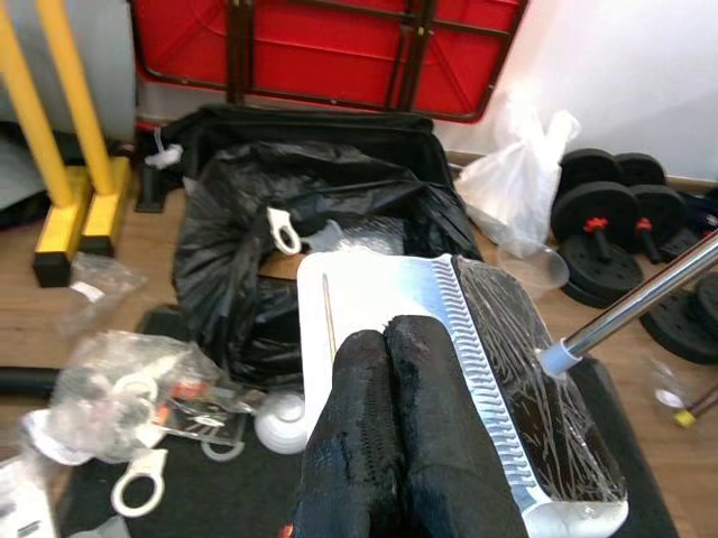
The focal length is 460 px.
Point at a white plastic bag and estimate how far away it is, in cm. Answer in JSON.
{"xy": [521, 184], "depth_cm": 111.7}
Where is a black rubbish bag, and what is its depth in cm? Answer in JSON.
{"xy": [236, 224], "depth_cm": 75.1}
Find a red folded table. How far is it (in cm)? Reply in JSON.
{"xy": [325, 45], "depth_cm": 101.2}
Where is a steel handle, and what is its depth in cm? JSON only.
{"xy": [634, 304], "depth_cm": 37.7}
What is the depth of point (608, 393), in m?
0.915
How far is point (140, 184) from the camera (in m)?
1.060
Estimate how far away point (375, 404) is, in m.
0.069
